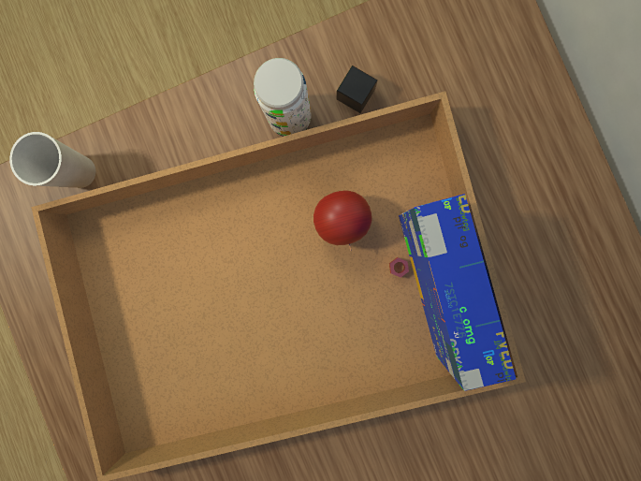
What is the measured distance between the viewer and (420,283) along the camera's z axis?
659 mm

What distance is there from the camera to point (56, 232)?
67.8cm

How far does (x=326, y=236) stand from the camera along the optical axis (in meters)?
0.64

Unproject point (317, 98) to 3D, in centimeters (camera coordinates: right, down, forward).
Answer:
(-0.5, -21.7, 71.3)

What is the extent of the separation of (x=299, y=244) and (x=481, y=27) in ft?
1.39

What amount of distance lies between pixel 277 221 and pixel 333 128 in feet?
0.54

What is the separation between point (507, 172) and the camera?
70.4 cm

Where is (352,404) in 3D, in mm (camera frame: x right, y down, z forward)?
(46, 237, 676)

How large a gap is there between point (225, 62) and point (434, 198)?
3.043 ft

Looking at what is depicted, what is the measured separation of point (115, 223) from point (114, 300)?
121 millimetres

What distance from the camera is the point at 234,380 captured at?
70.8cm

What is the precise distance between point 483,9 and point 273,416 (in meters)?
0.69

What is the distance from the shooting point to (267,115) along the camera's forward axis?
2.020 feet

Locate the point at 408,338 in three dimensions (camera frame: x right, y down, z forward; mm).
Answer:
(131, 146, 702)

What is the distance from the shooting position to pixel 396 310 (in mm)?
703

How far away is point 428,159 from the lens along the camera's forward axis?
2.311 feet

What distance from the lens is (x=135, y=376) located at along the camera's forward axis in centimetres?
71.2

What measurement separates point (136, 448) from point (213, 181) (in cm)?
43.2
